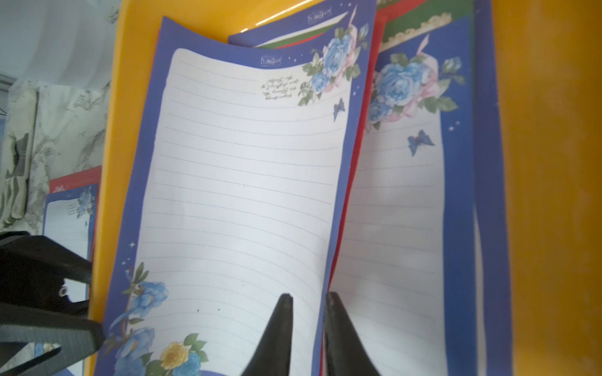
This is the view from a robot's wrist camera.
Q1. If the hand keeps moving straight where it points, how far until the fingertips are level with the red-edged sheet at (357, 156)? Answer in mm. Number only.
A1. 48

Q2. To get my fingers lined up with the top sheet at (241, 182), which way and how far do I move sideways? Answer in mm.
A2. left by 42

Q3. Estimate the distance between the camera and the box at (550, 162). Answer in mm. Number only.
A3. 85

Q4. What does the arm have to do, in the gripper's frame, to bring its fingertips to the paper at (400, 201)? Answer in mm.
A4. right by 49, then up by 34, then forward by 30

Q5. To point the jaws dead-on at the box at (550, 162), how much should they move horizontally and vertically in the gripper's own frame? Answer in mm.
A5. right by 100, then up by 58

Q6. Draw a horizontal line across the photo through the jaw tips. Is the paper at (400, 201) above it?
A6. yes

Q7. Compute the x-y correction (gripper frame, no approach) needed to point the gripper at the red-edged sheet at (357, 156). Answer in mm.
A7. right by 29, then up by 50

